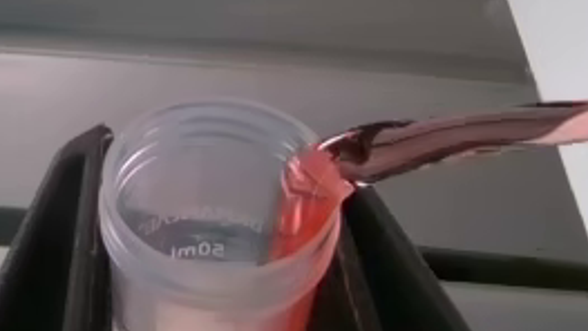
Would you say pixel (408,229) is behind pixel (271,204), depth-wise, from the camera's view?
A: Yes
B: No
A: Yes
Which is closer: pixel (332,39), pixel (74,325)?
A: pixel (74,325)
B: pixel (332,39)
A: pixel (74,325)
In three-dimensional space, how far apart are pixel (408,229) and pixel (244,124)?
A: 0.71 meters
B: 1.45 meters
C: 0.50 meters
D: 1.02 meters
B: 1.45 meters
